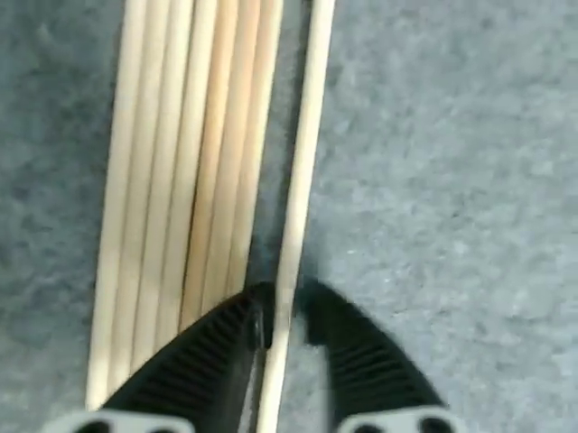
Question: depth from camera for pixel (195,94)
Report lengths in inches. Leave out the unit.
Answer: 4.3

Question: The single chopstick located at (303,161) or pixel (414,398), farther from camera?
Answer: single chopstick located at (303,161)

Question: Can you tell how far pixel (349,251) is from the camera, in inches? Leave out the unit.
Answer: 4.7

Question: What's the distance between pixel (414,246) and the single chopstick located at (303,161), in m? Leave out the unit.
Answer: 0.042

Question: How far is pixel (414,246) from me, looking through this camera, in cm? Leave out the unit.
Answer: 12.2

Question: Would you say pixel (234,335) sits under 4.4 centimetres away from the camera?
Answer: No

